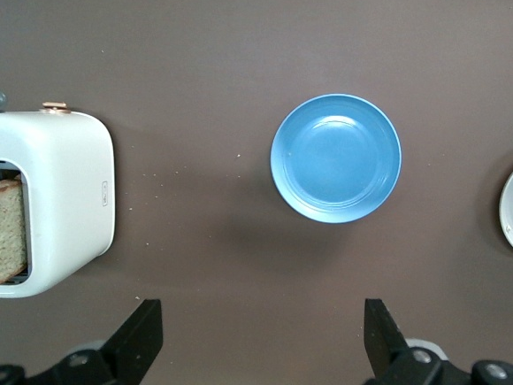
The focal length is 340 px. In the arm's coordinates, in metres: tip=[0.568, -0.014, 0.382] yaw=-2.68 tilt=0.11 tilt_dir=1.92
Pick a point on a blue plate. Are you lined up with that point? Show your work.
Blue plate: at (335, 158)
Where the gripper would land: (282, 167)
Error right in the picture ≈ 0.084 m
Error up in the picture ≈ 0.011 m
Picture right, in the arm's axes = (cos(yaw), sin(yaw)) = (cos(-2.68), sin(-2.68)) = (-0.895, -0.445)
Picture up, in the arm's axes = (-sin(yaw), cos(yaw)) = (0.445, -0.895)
Move = error right × picture right + error up × picture up = 0.084 × (-0.895, -0.445) + 0.011 × (0.445, -0.895) = (-0.070, -0.047) m
Goal = tip + move = (0.568, -0.014) + (-0.070, -0.047) = (0.498, -0.061) m
Distance to move = √((-0.070)² + (-0.047)²) = 0.084 m
Lined up (within 0.02 m)? 0.084 ≥ 0.02, so no
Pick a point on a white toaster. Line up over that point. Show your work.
White toaster: at (63, 199)
Where the gripper would land: (282, 167)
Error right in the picture ≈ -0.267 m
Error up in the picture ≈ -0.011 m
Picture right, in the arm's axes = (cos(yaw), sin(yaw)) = (cos(-2.68), sin(-2.68)) = (-0.895, -0.445)
Picture up, in the arm's axes = (-sin(yaw), cos(yaw)) = (0.445, -0.895)
Move = error right × picture right + error up × picture up = -0.267 × (-0.895, -0.445) + (-0.011) × (0.445, -0.895) = (0.234, 0.129) m
Goal = tip + move = (0.568, -0.014) + (0.234, 0.129) = (0.802, 0.115) m
Distance to move = √(0.234² + 0.129²) = 0.267 m
Lined up before moving (within 0.02 m)? 0.267 ≥ 0.02, so no
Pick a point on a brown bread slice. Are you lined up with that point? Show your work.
Brown bread slice: at (11, 230)
Where the gripper would land: (282, 167)
Error right in the picture ≈ -0.307 m
Error up in the picture ≈ -0.037 m
Picture right, in the arm's axes = (cos(yaw), sin(yaw)) = (cos(-2.68), sin(-2.68)) = (-0.895, -0.445)
Picture up, in the arm's axes = (-sin(yaw), cos(yaw)) = (0.445, -0.895)
Move = error right × picture right + error up × picture up = -0.307 × (-0.895, -0.445) + (-0.037) × (0.445, -0.895) = (0.258, 0.170) m
Goal = tip + move = (0.568, -0.014) + (0.258, 0.170) = (0.826, 0.156) m
Distance to move = √(0.258² + 0.170²) = 0.309 m
Lined up (within 0.02 m)? 0.309 ≥ 0.02, so no
